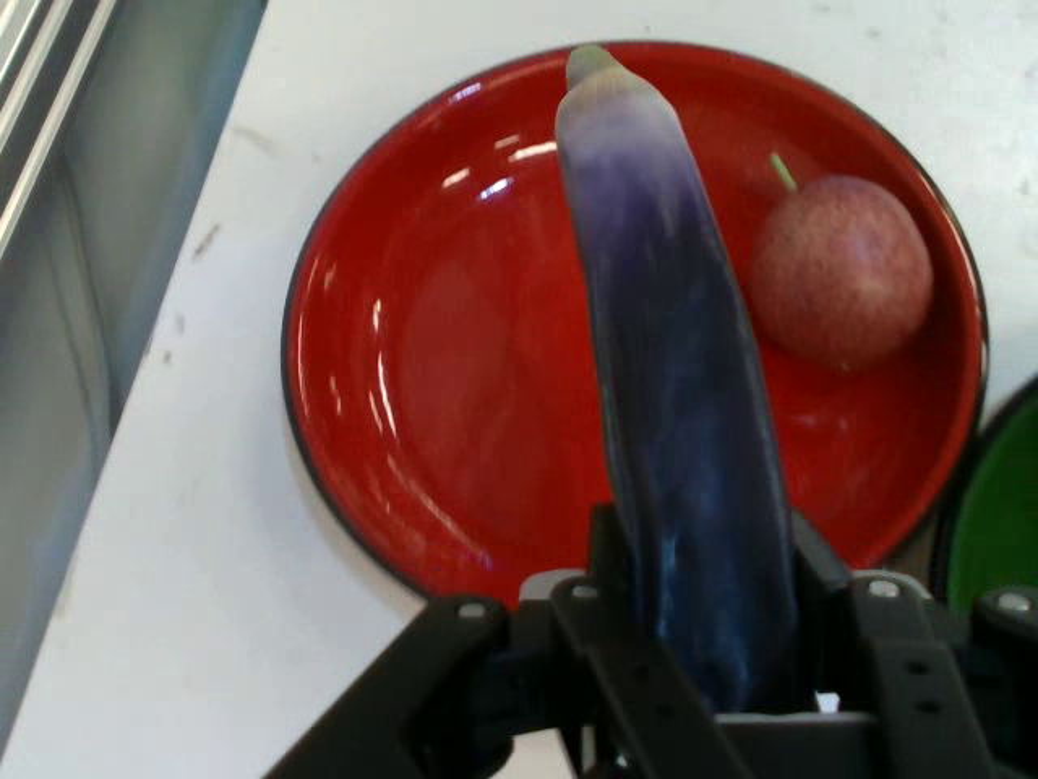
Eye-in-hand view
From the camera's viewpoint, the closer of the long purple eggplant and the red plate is the long purple eggplant.
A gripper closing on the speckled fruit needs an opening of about 6 centimetres.
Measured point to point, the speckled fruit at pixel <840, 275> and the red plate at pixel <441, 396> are 15 centimetres apart.
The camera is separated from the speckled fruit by 32 centimetres.
